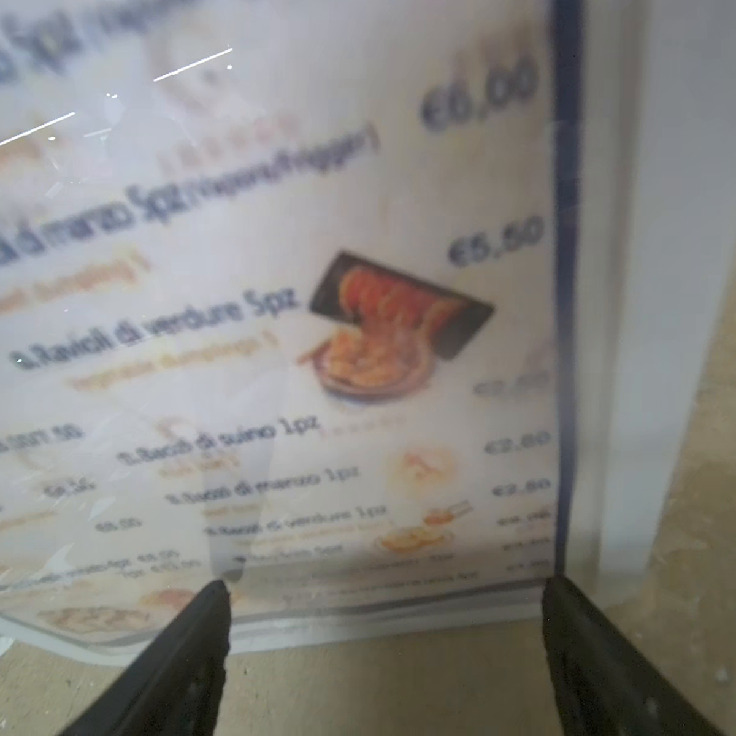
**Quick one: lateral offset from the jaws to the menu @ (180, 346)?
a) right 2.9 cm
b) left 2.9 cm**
b

